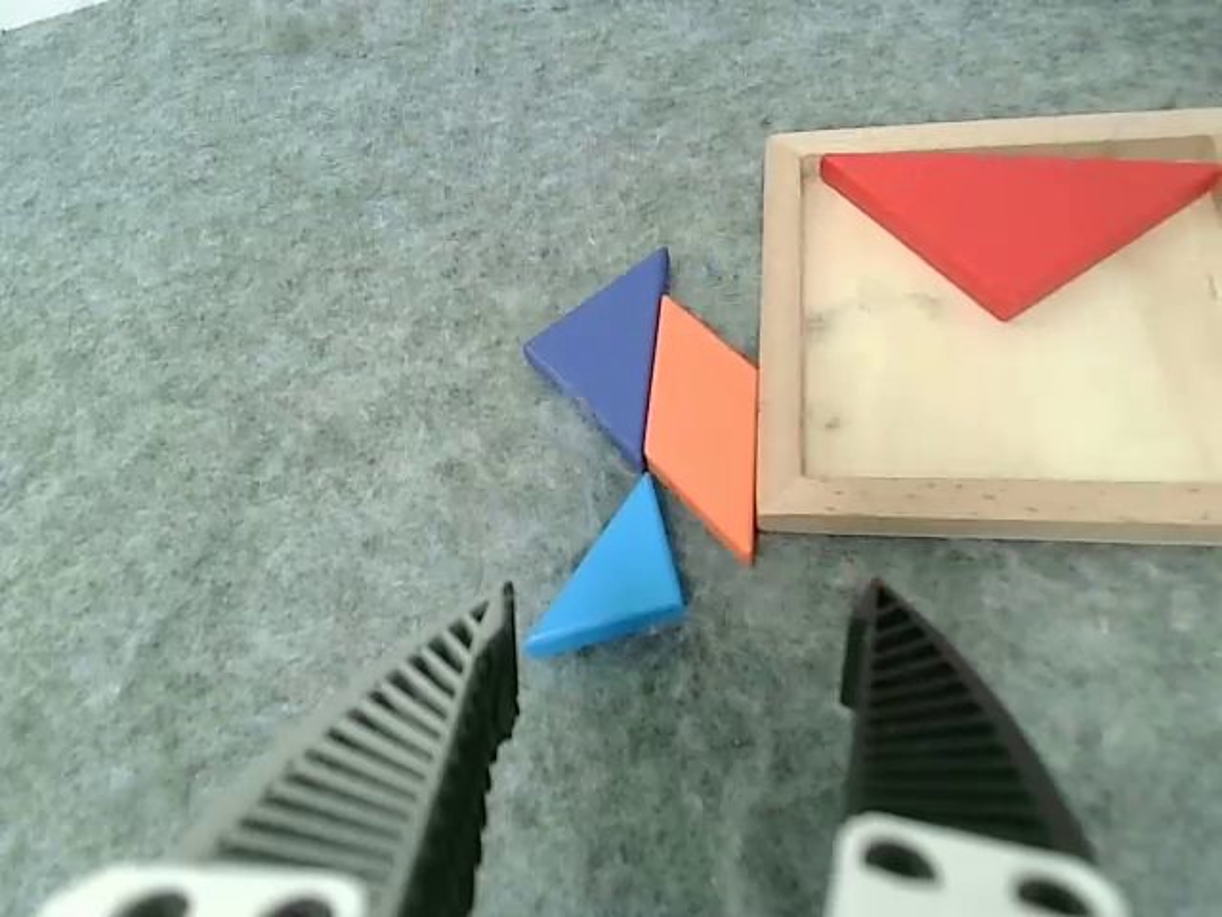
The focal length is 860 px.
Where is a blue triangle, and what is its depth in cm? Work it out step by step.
Location: (611, 579)
Edge pixels: (582, 560), (667, 622)
Size in the image = √((667 − 582)² + (622 − 560)²) = 105 px
Actual size ≈ 2.2 cm
Distance = focal length × actual size ÷ size in the image = 860 × 2.2 ÷ 105 = 18.0 cm
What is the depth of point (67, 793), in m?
0.189
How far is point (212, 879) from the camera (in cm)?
7.1
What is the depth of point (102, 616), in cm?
20.8
